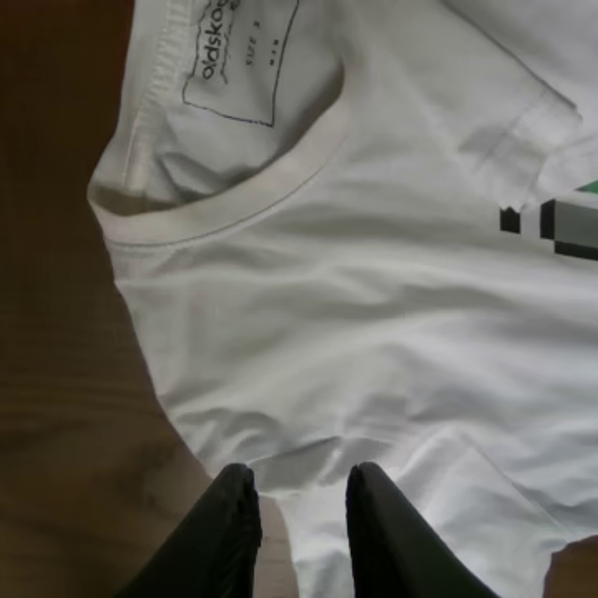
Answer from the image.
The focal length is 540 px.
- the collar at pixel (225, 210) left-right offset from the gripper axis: 30 millimeters to the left
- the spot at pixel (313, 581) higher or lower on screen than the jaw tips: lower
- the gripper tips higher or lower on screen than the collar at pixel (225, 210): lower
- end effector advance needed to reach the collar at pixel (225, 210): 141 millimeters
